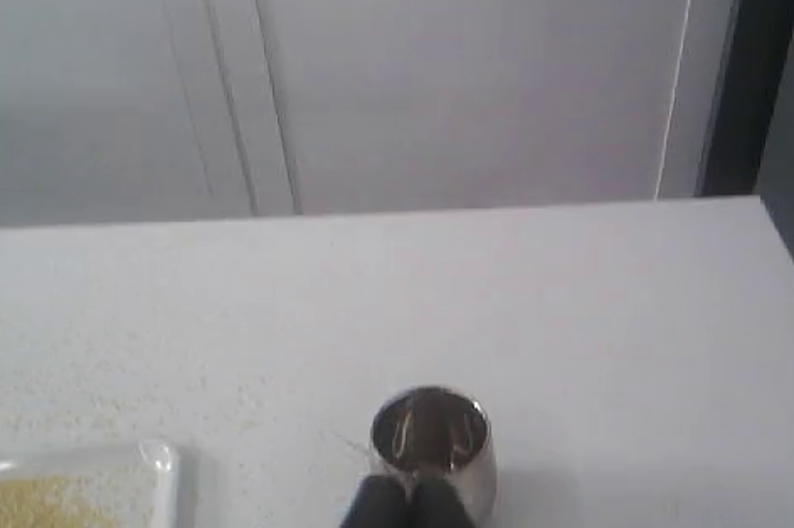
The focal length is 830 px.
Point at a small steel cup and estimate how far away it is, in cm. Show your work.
Position in the image: (431, 432)
Edge pixels: (378, 415), (497, 473)
Apparent size = √((497 - 378)² + (473 - 415)²) = 132 px
True size ≈ 7.6 cm
Depth = focal length · true size / apparent size = 830 · 7.6 / 132 = 47.8 cm
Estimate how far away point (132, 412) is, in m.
0.608
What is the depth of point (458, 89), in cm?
104.5
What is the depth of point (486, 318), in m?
0.652
